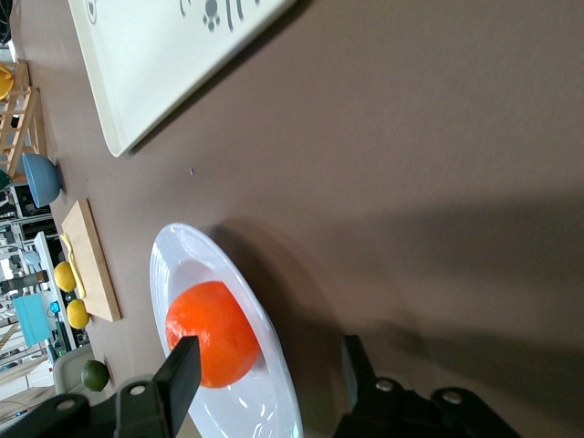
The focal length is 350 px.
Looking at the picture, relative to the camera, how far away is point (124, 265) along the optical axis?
0.566 meters

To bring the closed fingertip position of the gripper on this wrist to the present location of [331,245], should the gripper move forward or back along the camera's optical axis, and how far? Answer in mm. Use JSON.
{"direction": "forward", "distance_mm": 34}

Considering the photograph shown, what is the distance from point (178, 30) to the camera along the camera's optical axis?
0.875ft

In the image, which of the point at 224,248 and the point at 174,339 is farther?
the point at 224,248

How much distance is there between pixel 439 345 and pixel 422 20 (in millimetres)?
136

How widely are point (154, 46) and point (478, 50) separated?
273mm

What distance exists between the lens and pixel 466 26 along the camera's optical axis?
0.403ft

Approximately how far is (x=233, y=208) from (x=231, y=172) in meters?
0.028

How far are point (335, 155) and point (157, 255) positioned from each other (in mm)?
209

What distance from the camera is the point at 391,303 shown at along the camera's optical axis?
175 mm

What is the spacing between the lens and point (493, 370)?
14.2 centimetres

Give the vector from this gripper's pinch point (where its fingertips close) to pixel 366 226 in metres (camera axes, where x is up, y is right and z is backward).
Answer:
(0.057, 0.047, -0.013)

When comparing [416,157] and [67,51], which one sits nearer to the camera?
[416,157]

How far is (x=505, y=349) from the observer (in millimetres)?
136

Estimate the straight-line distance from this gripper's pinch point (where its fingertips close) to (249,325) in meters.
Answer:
0.081

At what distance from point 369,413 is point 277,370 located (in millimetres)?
116

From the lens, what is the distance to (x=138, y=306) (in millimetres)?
560

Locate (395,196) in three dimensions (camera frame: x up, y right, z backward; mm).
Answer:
(11, 46, -160)

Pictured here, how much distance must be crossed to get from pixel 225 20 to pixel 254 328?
0.630ft

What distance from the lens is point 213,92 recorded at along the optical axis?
253 mm

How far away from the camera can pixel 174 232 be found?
0.902ft

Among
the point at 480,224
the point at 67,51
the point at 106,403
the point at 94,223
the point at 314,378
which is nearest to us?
the point at 106,403

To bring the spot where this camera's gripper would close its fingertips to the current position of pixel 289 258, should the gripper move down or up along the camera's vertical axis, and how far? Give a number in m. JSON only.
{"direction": "up", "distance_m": 0.035}

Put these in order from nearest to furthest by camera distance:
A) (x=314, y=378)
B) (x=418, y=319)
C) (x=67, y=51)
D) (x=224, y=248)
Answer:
(x=418, y=319), (x=314, y=378), (x=224, y=248), (x=67, y=51)

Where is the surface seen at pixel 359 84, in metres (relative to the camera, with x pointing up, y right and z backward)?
(0.062, 0.030, -0.161)

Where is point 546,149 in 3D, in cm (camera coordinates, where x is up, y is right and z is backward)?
(2.3, 8.2, -11.3)

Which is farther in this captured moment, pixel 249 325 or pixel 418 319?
pixel 249 325
